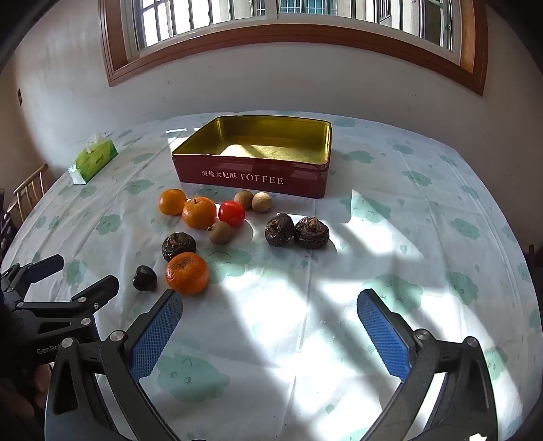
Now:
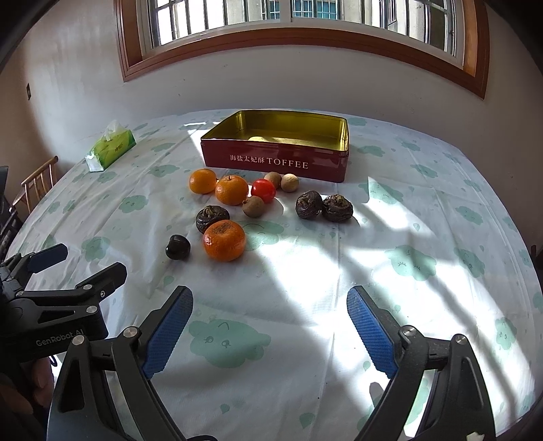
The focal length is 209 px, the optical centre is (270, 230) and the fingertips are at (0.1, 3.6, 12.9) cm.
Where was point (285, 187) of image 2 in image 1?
[256, 207]
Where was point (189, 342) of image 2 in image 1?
[156, 375]
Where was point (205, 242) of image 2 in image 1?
[167, 277]
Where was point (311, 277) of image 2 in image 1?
[275, 315]
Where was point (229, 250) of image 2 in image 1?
[190, 286]
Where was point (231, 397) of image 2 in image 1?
[196, 428]
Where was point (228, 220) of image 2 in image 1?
[191, 252]
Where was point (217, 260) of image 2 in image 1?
[181, 293]
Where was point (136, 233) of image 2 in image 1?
[110, 257]
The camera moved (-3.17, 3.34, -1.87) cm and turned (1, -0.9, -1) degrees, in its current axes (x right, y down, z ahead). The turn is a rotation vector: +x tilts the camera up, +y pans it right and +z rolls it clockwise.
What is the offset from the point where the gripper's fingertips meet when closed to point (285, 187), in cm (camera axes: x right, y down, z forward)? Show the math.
In image 1: (256, 207)
Lens distortion: small
Without the rotation = (256, 207) rotated by (-1, 0.9, 1) degrees = (260, 210)
Parallax in x = 260 - 285 = -25 px
Pixels from centre = 260 - 270 = -10 px
Depth = (focal length · move right - pixels from centre · move ahead) / parallax = (209 · (-3.17) - (-10) · (-1.87)) / (-25) = (-662.53 - 18.7) / (-25) = -681.23 / (-25) = 27.2 cm
Right of the camera = (x - centre x) · depth / focal length = (285 - 270) · 27.2 / 209 = 2.0 cm
Down from the camera = (y - centre y) · depth / focal length = (187 - 230) · 27.2 / 209 = -5.6 cm
Offset = (right, down, depth) - fingertips = (2.0, -5.6, 27.2) - (0.1, 3.6, 12.9) = (1.9, -9.2, 14.3) cm
Would the fingertips close on that exact spot? no
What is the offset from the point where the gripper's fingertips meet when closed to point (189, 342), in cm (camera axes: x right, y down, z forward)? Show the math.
In image 1: (156, 375)
Lens distortion: too large to triangulate
Estimated depth ≈ 14.9 cm
Right of the camera ≈ -6.8 cm
Down from the camera ≈ 9.5 cm
Offset = (right, down, depth) - fingertips = (-6.8, 9.5, 14.9) - (0.1, 3.6, 12.9) = (-6.9, 5.9, 2.0) cm
Would the fingertips close on that exact spot? no
